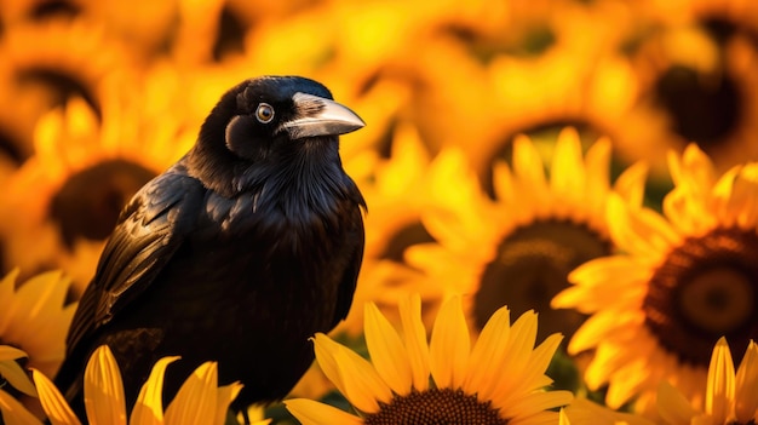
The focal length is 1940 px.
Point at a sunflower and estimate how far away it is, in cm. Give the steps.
Location: (524, 230)
Endpoints: (440, 291), (643, 167)
Size in the image = √((643 - 440)² + (291 - 167)²) = 238 px
Real size ≈ 19.0 cm
Depth = focal length · real size / size in the image = 1940 · 19.0 / 238 = 154.9 cm
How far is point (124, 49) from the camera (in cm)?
173.2
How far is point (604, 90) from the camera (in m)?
1.652
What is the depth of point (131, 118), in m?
1.608
